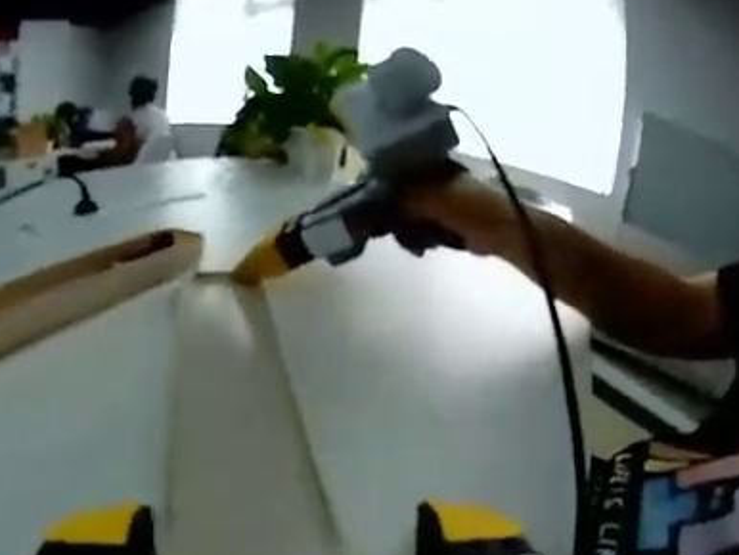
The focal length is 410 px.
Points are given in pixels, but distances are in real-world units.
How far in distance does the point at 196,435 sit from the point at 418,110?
0.691 ft

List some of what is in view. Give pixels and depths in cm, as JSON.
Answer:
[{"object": "plant", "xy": [295, 98], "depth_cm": 95.5}]

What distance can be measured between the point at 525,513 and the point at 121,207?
1.962 ft

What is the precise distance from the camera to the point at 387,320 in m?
0.272

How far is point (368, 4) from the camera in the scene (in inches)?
92.58

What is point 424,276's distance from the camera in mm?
375

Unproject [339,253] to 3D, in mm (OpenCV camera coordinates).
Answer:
(-20, -16, 275)

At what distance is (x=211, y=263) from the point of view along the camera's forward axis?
327 mm

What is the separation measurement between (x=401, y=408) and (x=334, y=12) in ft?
9.908

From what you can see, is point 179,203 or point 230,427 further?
point 179,203

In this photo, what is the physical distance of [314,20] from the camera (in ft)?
8.310

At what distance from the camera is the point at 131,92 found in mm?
2247

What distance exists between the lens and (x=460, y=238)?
0.276 metres

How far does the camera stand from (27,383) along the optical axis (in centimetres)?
13.7

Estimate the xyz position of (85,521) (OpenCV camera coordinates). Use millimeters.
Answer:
(-71, 62, 69)

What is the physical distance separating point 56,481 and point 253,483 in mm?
76

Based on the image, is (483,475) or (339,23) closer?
(483,475)
